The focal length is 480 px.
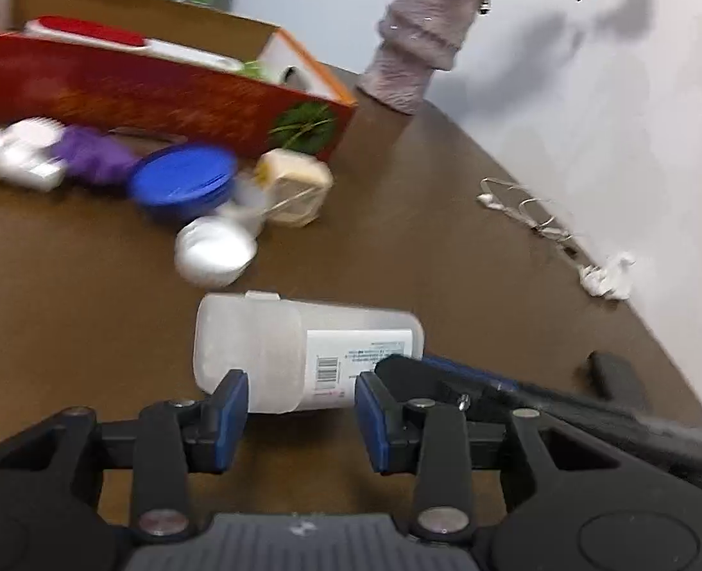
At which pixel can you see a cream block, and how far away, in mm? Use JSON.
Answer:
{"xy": [295, 185], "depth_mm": 315}

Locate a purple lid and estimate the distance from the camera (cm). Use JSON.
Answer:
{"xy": [92, 152], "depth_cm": 24.1}

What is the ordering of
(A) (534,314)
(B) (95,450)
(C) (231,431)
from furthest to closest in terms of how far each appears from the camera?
(A) (534,314)
(C) (231,431)
(B) (95,450)

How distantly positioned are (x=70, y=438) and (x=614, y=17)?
849 millimetres

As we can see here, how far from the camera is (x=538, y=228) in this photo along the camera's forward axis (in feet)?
2.044

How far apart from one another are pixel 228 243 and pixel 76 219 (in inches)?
3.60

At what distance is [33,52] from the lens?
233 mm

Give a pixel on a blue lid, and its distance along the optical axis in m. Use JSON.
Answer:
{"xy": [182, 178], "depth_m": 0.270}

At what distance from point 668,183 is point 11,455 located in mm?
740

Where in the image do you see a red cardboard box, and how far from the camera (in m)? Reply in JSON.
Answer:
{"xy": [154, 91], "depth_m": 0.298}

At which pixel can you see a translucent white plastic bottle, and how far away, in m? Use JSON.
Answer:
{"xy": [300, 349], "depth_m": 0.160}

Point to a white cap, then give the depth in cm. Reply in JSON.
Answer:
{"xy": [215, 253], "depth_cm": 25.5}

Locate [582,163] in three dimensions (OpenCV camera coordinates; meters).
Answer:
(0.372, -0.187, 0.680)

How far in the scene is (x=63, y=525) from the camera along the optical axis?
0.050 m

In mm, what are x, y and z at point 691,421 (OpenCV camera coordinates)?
(415, 167, 455)

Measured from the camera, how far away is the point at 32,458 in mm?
71

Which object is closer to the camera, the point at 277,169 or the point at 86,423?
the point at 86,423

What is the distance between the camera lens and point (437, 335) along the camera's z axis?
327 mm

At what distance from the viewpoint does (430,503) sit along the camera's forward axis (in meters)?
0.065

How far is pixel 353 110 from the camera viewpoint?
385 mm

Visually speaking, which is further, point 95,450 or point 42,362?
point 42,362

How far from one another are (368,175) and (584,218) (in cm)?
40.7

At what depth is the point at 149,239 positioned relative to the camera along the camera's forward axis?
0.844 ft
